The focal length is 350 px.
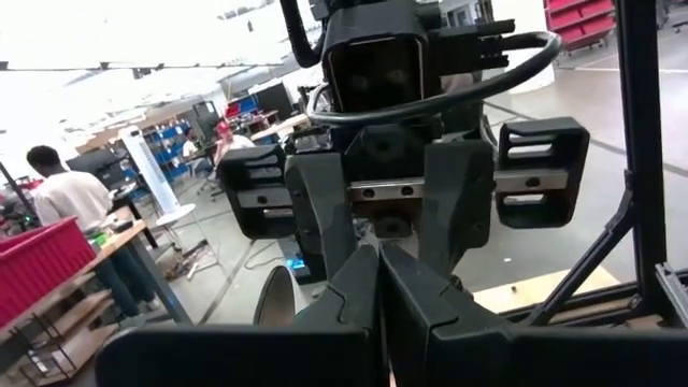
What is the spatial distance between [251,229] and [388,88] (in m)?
0.110

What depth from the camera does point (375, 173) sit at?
181 millimetres

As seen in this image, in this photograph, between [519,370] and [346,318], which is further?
[346,318]

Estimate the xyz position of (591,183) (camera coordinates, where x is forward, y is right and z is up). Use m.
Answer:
(2.755, 1.963, 0.105)

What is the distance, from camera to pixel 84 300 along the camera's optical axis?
7.059 feet

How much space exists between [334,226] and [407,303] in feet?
0.267

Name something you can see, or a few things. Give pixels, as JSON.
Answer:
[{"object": "coil", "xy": [277, 310]}]

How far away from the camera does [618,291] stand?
690mm

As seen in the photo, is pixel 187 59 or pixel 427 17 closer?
pixel 427 17

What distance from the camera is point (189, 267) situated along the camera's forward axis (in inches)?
157.85

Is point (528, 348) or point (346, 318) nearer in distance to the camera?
point (528, 348)

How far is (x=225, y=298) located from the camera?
3064 mm

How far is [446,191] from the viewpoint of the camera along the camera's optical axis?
15.1cm

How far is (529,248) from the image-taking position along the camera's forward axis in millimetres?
2294

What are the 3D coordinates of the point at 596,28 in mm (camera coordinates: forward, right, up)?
(5367, 3898, 2619)

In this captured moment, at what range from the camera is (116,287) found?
2.338 meters

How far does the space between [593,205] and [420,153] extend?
2.886 metres

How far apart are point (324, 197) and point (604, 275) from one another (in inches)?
32.86
